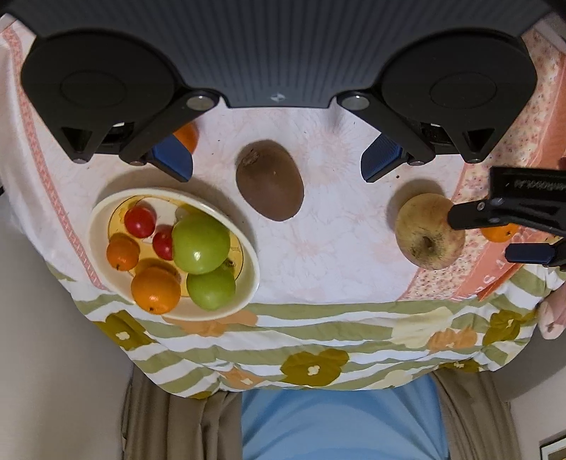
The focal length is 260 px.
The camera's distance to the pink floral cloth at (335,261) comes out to 301 millimeters.
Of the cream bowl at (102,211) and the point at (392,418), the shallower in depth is the cream bowl at (102,211).
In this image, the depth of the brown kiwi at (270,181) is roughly 196 millimeters.
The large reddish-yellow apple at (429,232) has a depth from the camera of 202 millimeters.
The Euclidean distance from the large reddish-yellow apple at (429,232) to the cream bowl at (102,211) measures 304 millimeters.
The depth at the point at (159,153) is 96 millimeters.
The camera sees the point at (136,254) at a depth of 264 millimeters.
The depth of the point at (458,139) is 65 millimeters.
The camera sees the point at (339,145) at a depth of 208 millimeters.
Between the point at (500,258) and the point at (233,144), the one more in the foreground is the point at (233,144).
